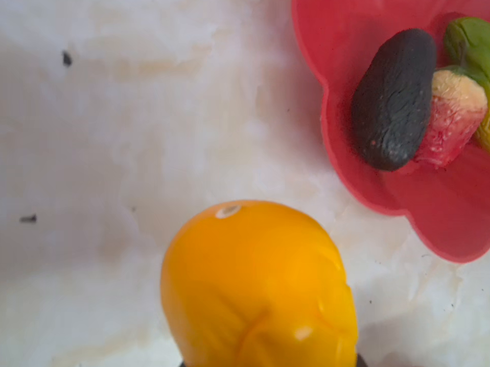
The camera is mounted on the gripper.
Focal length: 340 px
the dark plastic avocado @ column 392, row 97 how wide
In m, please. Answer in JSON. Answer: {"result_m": 0.050}
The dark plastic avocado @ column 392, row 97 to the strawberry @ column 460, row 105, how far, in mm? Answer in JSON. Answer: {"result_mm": 58}
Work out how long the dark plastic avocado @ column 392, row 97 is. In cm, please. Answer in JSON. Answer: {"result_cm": 8.8}
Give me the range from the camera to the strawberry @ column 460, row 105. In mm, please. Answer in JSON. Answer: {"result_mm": 239}
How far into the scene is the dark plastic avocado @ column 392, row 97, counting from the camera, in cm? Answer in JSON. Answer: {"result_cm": 21.9}
